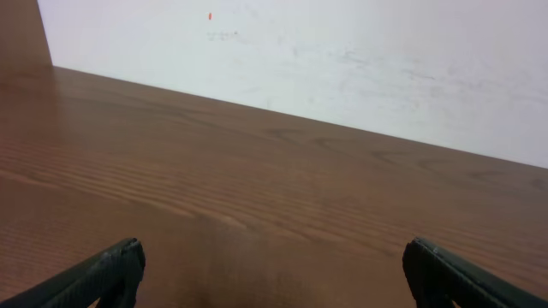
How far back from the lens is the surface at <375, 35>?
521 mm
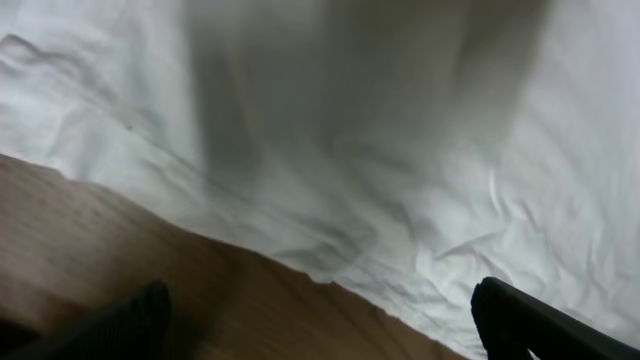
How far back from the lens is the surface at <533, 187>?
201 mm
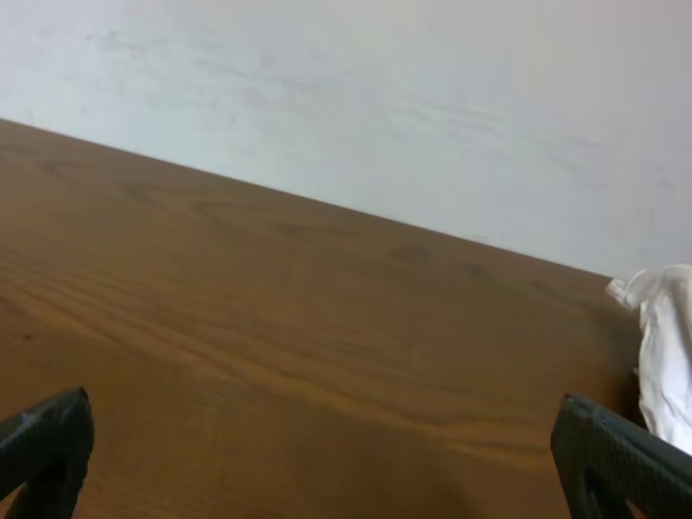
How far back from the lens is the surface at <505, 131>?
548 mm
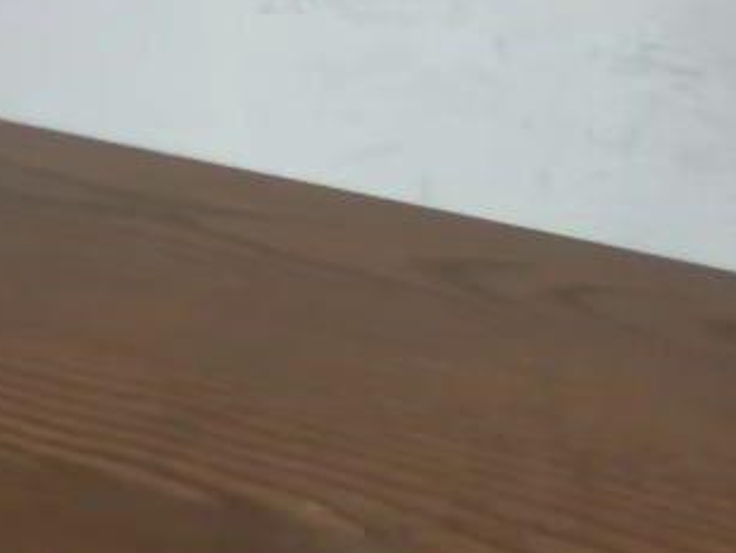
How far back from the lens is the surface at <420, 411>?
391 mm
